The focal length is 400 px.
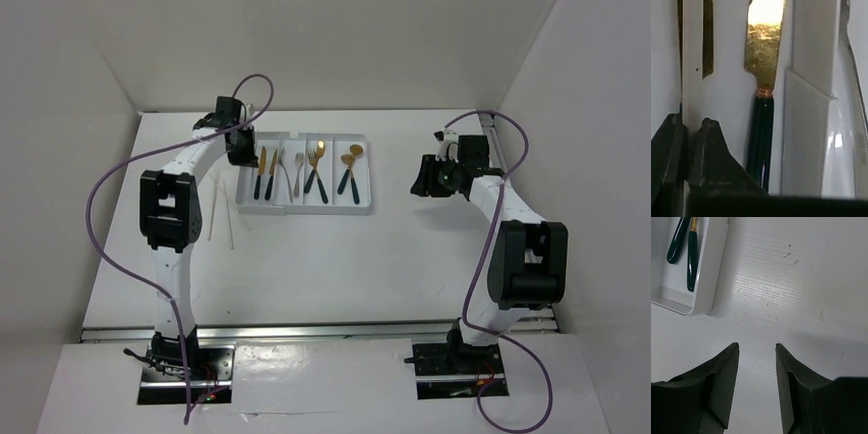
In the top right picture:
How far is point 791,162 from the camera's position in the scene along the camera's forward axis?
0.210 meters

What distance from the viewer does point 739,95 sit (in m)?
0.195

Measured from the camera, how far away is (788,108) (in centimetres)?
20.2

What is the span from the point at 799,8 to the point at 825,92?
0.040m

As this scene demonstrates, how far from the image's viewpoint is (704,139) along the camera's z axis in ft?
0.381

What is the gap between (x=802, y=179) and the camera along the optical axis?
0.199 metres

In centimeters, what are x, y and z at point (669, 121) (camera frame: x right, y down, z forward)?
(-3.1, 0.4, 13.6)

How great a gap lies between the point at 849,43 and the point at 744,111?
0.200 ft

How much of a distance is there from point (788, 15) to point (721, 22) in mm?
32

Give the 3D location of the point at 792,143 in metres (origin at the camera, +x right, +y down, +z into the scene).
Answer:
(0.016, 0.017, 0.206)

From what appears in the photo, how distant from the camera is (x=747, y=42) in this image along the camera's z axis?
0.602 feet

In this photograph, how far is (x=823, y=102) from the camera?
0.169 meters

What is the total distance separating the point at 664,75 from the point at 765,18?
0.052 metres

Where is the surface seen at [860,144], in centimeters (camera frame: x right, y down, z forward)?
(5.3, 1.9, 22.5)

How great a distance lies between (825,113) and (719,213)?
13.8 cm

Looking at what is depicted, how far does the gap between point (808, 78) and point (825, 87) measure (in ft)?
0.049

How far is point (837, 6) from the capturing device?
0.159 m

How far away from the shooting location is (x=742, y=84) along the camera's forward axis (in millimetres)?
193
